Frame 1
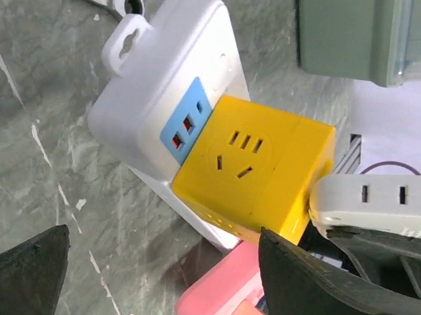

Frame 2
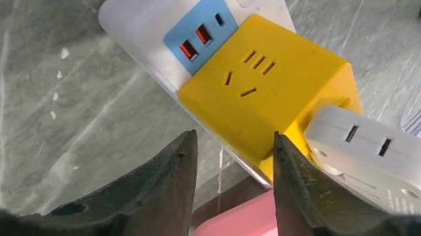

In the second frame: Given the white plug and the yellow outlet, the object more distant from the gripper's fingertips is the white plug.
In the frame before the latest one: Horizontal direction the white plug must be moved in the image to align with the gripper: left.
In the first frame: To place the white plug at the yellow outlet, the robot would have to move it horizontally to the left in the image.
